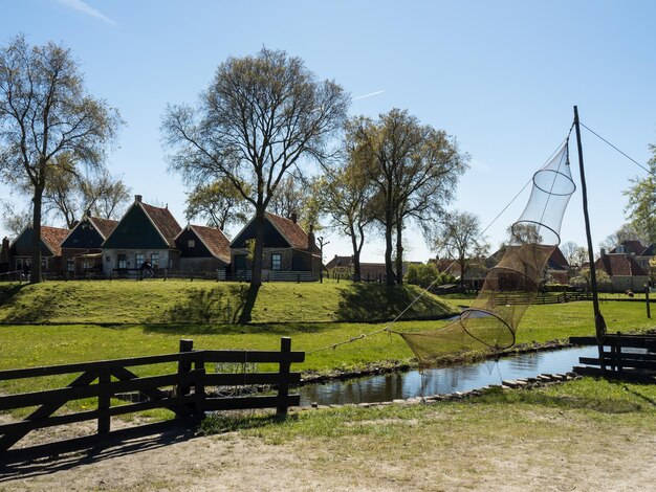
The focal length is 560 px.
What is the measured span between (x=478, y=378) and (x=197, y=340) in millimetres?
13066

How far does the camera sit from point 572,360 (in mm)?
22938

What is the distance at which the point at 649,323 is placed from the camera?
34531 millimetres

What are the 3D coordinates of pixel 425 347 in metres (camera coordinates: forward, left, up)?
(14.42, -2.52, -2.60)

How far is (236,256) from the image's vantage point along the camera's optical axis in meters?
59.3

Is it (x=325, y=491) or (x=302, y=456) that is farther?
(x=302, y=456)

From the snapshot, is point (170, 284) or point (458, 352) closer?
point (458, 352)

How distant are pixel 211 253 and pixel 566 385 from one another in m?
49.6

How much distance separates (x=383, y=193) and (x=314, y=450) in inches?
1827

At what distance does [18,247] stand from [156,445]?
66.6 m

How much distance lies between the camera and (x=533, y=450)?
852cm

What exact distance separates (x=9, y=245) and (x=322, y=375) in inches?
2446

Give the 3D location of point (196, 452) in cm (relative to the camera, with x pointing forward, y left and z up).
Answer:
(852, 200, -314)

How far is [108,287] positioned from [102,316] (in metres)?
6.23

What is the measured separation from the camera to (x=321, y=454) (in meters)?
8.32

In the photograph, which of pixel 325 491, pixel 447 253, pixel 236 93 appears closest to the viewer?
pixel 325 491

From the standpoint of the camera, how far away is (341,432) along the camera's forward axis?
9.70 m

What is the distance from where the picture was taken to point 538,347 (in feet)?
86.7

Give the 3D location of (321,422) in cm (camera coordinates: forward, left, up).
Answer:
(1056, 13, -332)

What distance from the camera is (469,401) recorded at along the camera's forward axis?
1313 cm

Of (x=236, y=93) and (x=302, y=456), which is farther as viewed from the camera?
(x=236, y=93)

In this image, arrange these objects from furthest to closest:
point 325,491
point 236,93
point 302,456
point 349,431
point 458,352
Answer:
point 236,93
point 458,352
point 349,431
point 302,456
point 325,491

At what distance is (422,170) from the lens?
5328cm
